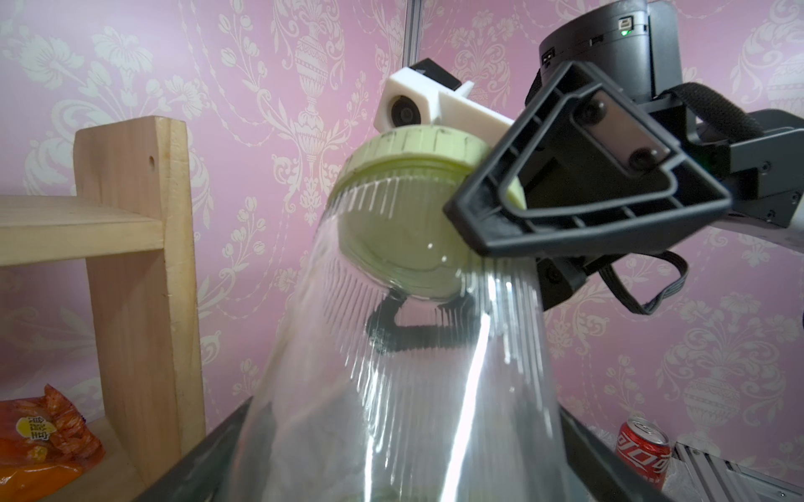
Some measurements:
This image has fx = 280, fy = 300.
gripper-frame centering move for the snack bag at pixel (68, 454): Left: 26 cm; down: 15 cm.
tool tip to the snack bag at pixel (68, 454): 31 cm.
